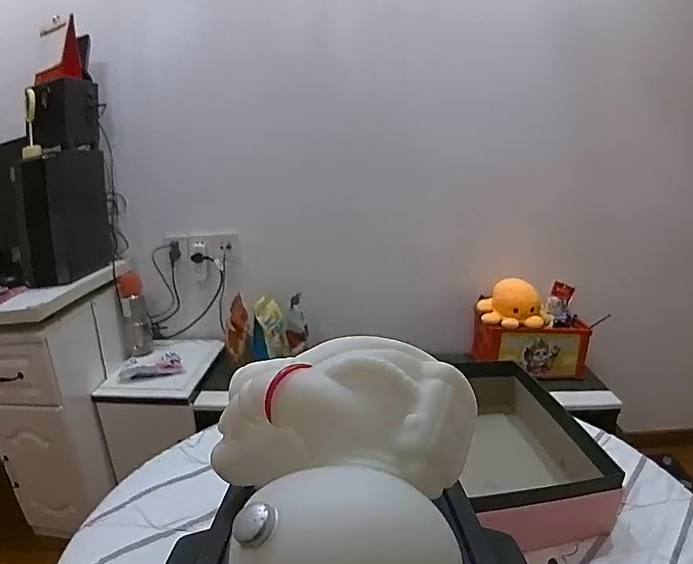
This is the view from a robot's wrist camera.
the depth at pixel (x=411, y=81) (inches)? 52.9 in
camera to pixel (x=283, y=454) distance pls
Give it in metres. 0.090 m
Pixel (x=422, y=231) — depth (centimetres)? 144.1 cm
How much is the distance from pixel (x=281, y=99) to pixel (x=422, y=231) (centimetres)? 57.6 cm
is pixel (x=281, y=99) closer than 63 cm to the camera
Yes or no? no
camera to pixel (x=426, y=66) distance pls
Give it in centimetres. 133.2 cm
